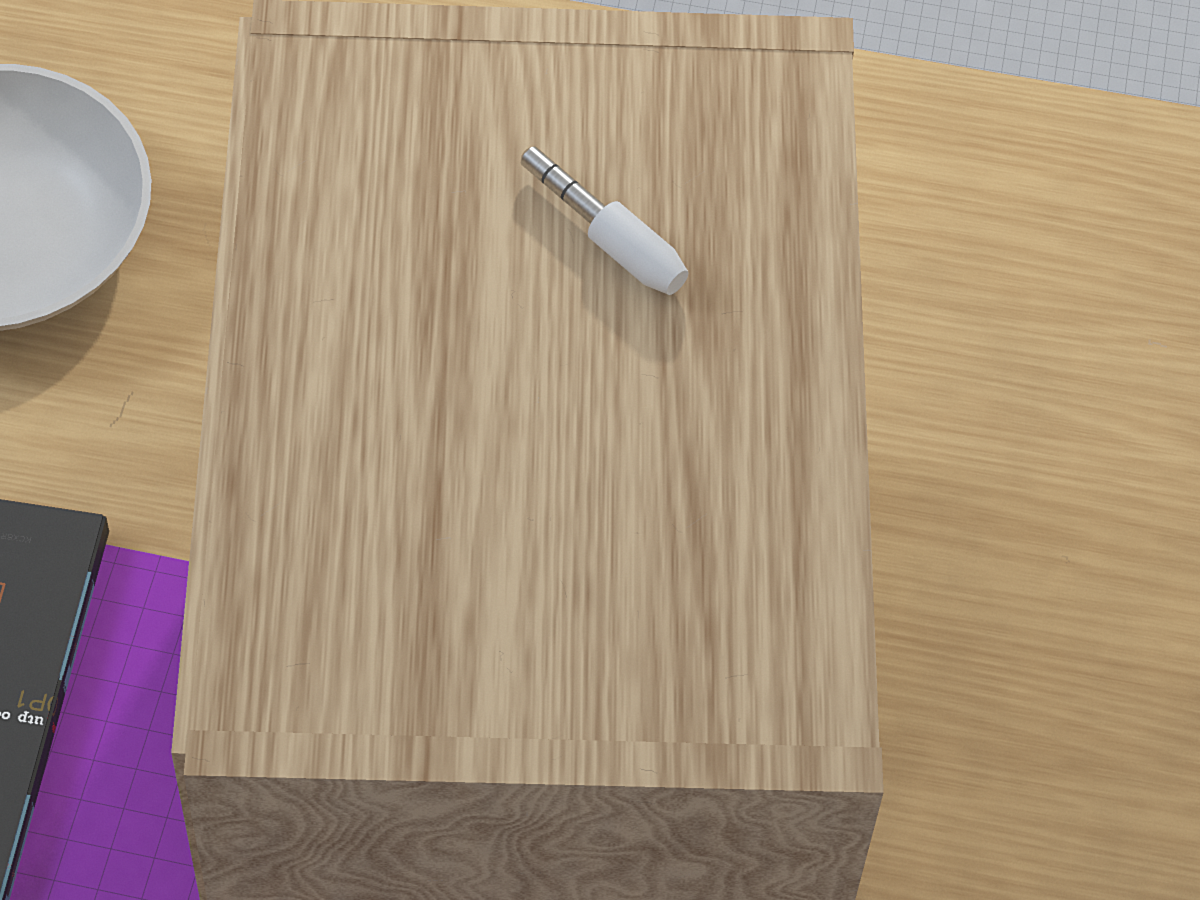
Can you tell how far the plug near (613, 228) is from the camera?
A. 20 in B. 32 in
B.
Give me the depth of point (7, 648).
A. 14 in B. 24 in C. 39 in D. 65 in
C.
Give me the direct distance from point (836, 425) to the plug near (613, 228).
A. 6 in B. 3 in
B.
Roughly how far is point (186, 890) from point (7, 648) in the actual scene (inches)? No need to be exact.
4 in
what is distance of point (39, 198) to the camera
A. 88 in B. 43 in C. 180 in D. 369 in
B.
checking depth order, point (836, 425) or point (186, 890) nearer the camera?
A. point (186, 890) B. point (836, 425)
B.
please estimate depth for point (927, 160)
A. 44 in B. 20 in
A.
